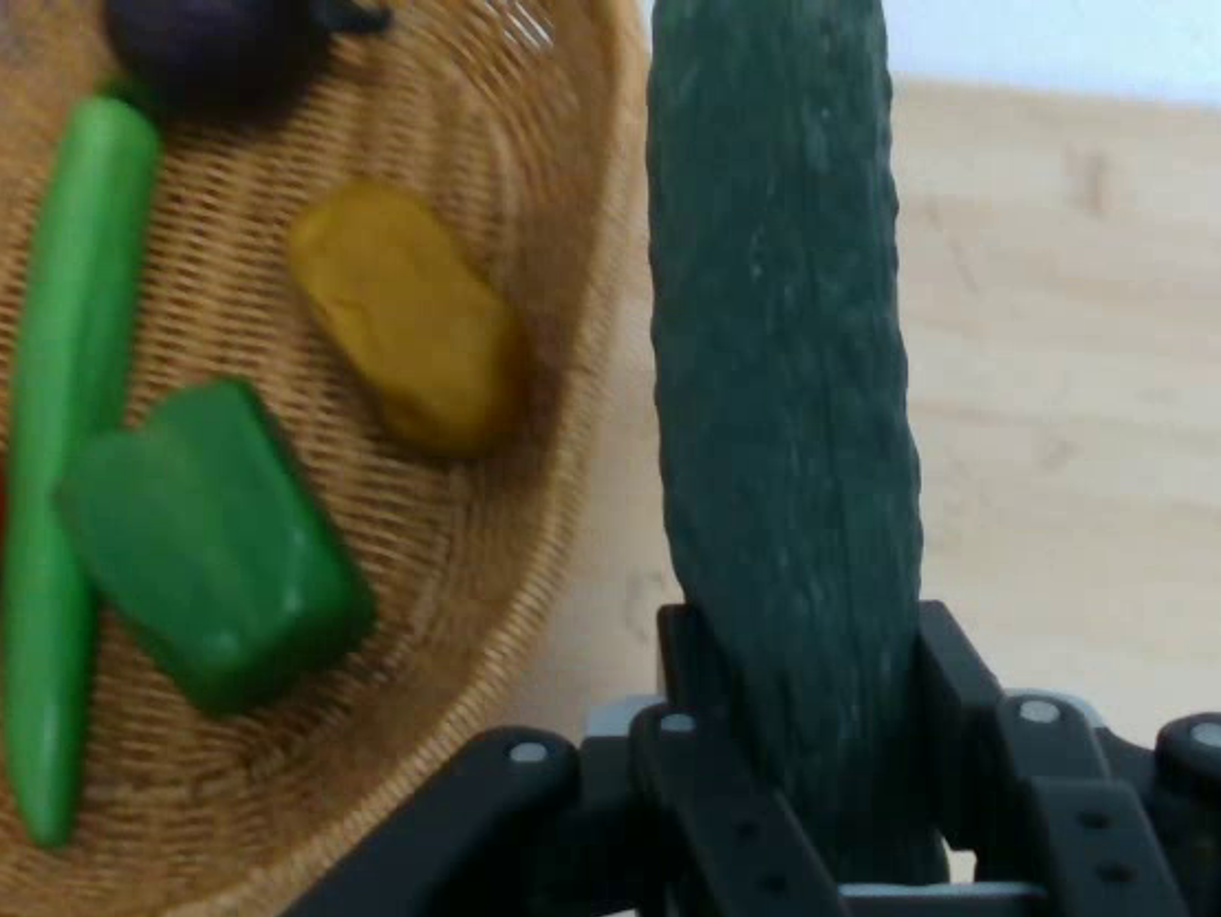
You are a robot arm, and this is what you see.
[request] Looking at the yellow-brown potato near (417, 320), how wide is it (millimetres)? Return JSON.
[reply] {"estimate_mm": 45}
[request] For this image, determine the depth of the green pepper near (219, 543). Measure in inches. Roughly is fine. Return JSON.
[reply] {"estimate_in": 14}
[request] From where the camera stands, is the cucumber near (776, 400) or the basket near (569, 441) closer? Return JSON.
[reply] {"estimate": "cucumber"}
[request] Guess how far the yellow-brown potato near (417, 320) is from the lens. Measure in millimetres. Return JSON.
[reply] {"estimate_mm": 367}
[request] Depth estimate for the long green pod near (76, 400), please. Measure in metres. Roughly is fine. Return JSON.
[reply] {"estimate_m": 0.40}
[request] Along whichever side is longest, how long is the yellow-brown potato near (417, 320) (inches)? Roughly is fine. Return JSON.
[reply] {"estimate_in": 4}
